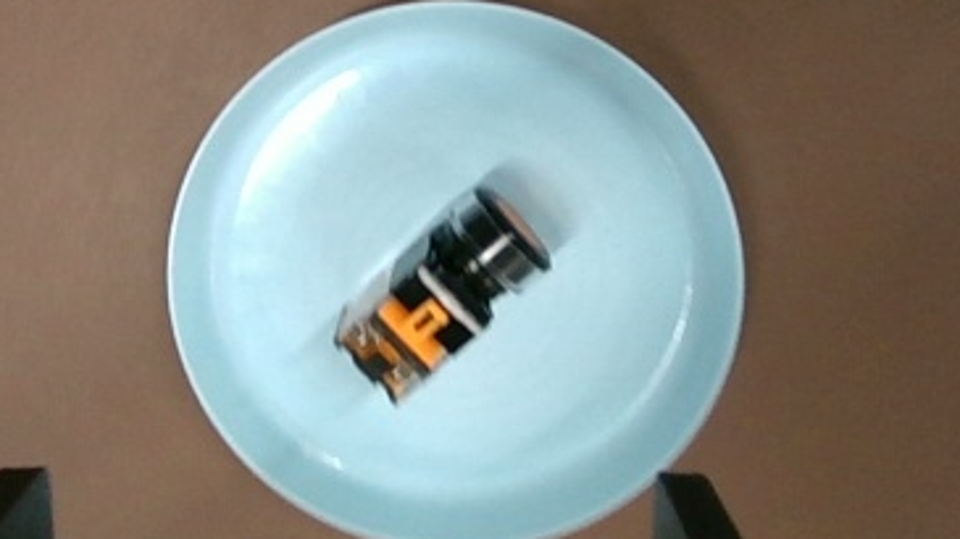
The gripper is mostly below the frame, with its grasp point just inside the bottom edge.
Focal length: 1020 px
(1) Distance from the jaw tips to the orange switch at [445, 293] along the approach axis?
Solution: ~14.3 centimeters
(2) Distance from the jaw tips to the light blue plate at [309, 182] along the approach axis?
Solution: ~17.5 centimeters
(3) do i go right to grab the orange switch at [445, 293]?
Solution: yes
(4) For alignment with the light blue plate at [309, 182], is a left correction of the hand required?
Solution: yes
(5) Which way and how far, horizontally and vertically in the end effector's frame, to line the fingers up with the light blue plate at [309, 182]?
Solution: 2.6 centimeters to the left and 3.4 centimeters up
